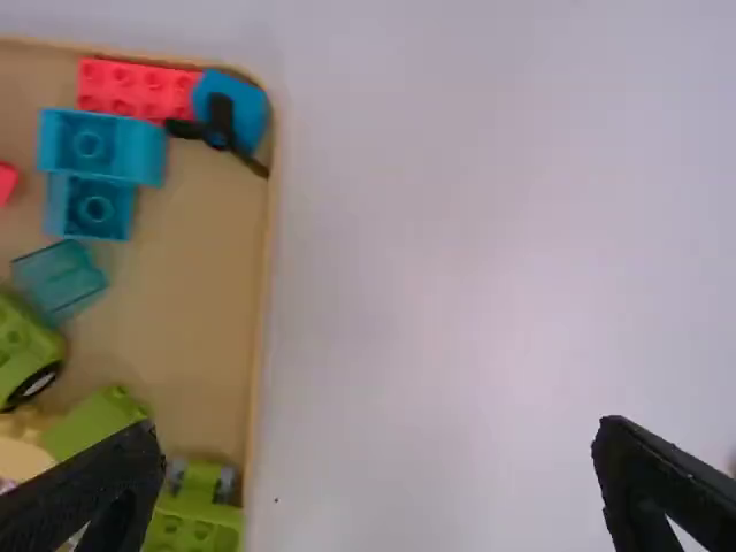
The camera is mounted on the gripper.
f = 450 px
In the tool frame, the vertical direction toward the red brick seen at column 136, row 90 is up.
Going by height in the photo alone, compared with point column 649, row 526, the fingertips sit higher.
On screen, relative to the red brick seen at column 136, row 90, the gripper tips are lower.
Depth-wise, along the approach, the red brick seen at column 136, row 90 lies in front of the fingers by 0.184 m.
